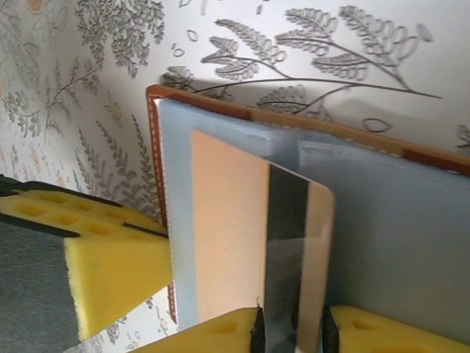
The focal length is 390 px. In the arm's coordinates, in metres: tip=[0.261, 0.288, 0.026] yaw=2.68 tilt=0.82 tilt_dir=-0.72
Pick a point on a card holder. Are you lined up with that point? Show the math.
Card holder: at (446, 255)
Where the gripper would land if it went straight down: (301, 320)
Error right in the picture ≈ 0.031 m
Error up in the picture ≈ 0.025 m
Picture right, in the arm's axes = (cos(yaw), sin(yaw)) = (cos(2.68), sin(2.68)) = (-0.895, 0.445)
Picture up, in the arm's axes = (-sin(yaw), cos(yaw)) = (-0.445, -0.895)
Move = error right × picture right + error up × picture up = 0.031 × (-0.895, 0.445) + 0.025 × (-0.445, -0.895) = (-0.039, -0.009) m
Target = tip + move = (0.261, 0.288) + (-0.039, -0.009) = (0.222, 0.279) m
Distance to move = √((-0.039)² + (-0.009)²) = 0.040 m
Lined up (within 0.02 m)? 0.040 ≥ 0.02, so no
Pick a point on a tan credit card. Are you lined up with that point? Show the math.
Tan credit card: at (228, 225)
Where the gripper would land if it went straight down: (301, 320)
Error right in the picture ≈ -0.030 m
Error up in the picture ≈ 0.016 m
Picture right, in the arm's axes = (cos(yaw), sin(yaw)) = (cos(2.68), sin(2.68)) = (-0.895, 0.445)
Picture up, in the arm's axes = (-sin(yaw), cos(yaw)) = (-0.445, -0.895)
Move = error right × picture right + error up × picture up = -0.030 × (-0.895, 0.445) + 0.016 × (-0.445, -0.895) = (0.020, -0.028) m
Target = tip + move = (0.261, 0.288) + (0.020, -0.028) = (0.281, 0.260) m
Distance to move = √(0.020² + (-0.028)²) = 0.034 m
Lined up (within 0.02 m)? 0.034 ≥ 0.02, so no
